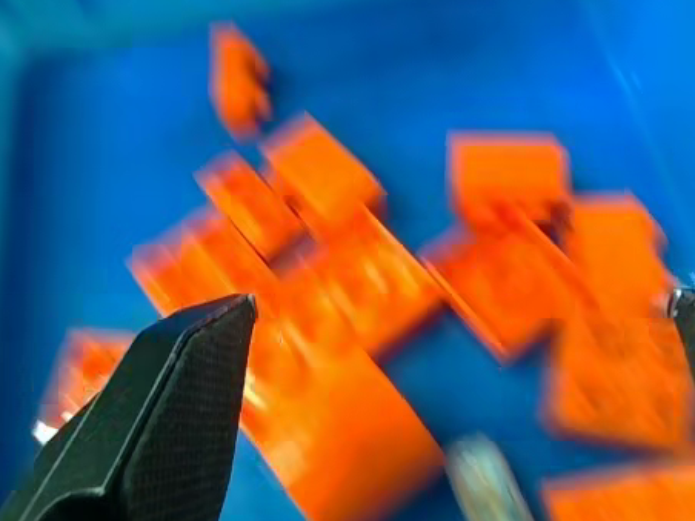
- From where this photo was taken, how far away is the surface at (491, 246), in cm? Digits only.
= 16.6
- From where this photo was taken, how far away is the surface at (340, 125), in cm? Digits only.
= 20.3
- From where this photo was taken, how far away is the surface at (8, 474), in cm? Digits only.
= 15.9
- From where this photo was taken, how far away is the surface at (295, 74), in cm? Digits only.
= 21.3
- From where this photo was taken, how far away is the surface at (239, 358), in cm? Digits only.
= 9.7
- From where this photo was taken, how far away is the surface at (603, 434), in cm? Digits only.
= 13.8
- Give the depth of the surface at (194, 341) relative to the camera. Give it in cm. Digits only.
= 7.9
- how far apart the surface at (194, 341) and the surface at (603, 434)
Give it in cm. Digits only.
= 10.3
